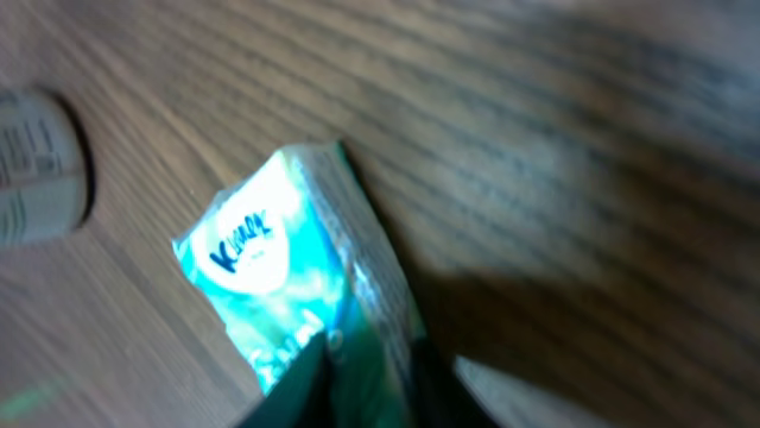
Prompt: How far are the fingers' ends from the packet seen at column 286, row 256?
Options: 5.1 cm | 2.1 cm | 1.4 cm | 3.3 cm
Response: 3.3 cm

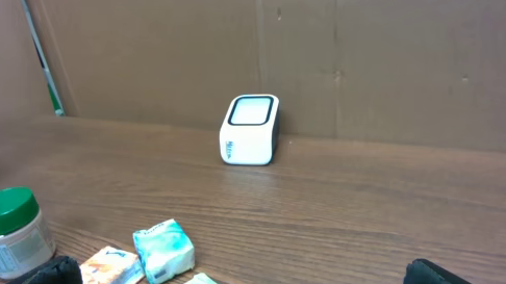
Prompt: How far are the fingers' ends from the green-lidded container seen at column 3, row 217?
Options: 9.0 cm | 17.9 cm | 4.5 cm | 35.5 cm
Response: 35.5 cm

